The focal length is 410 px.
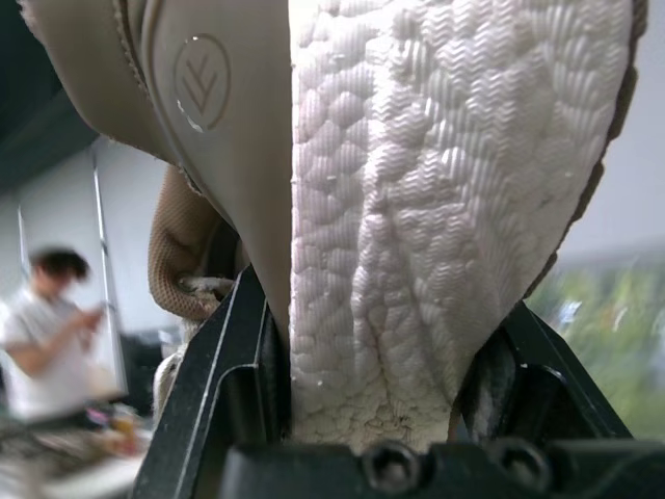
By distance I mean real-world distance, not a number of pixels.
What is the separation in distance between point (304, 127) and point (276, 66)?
11 mm

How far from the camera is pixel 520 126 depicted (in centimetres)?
6.1

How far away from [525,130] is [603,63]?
17mm

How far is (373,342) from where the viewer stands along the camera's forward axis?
0.06m

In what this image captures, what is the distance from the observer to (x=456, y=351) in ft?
0.21

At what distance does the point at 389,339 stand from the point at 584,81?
0.05m

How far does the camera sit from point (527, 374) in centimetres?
6.1

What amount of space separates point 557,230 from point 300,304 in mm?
41

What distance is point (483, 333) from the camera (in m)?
0.07

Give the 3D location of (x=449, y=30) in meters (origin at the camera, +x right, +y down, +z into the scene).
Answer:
(0.017, -0.031, 0.058)

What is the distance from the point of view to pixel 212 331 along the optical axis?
0.07 m

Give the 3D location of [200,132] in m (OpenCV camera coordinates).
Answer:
(-0.022, -0.019, 0.067)

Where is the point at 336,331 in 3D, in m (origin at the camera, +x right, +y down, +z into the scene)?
(0.001, 0.013, 0.062)

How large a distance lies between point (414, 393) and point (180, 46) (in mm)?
69

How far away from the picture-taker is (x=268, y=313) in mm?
69

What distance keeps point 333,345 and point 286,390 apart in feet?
0.05

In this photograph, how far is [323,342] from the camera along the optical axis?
0.206 feet

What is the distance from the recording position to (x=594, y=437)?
5.6cm
